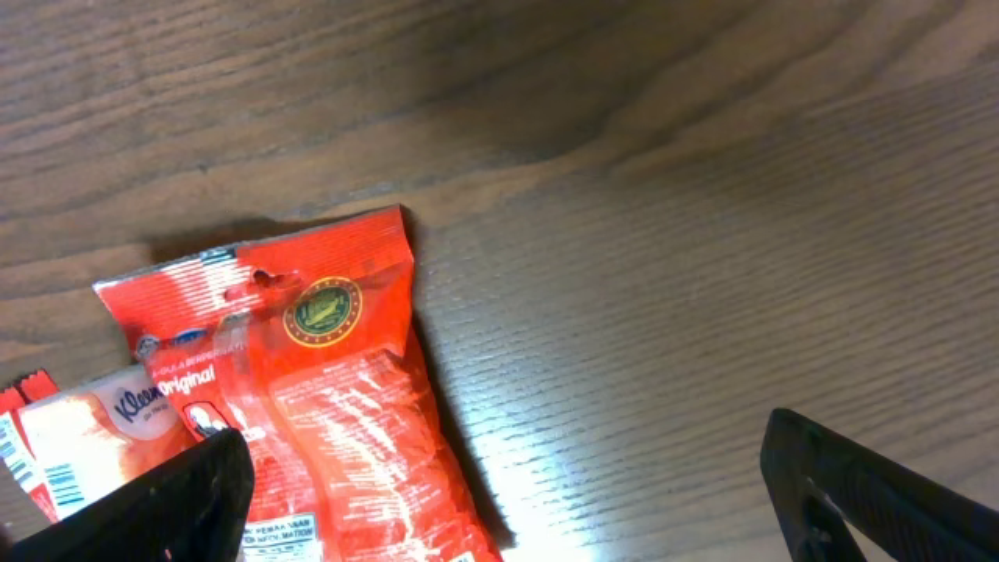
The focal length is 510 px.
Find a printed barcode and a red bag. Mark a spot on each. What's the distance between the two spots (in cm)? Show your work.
Printed barcode: pixel (67, 494), depth: about 16.1 cm
Red bag: pixel (266, 322), depth: about 18.1 cm
Offset in the image plane: about 7.6 cm
Depth offset = 18.1 - 16.1 = 2.0 cm
Straight-line distance = sqrt(offset in the image plane^2 + depth offset^2) = sqrt(7.6^2 + 2.0^2) = 7.9 cm
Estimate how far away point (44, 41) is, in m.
0.20
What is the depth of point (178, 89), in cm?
19.9
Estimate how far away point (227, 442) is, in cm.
8.8
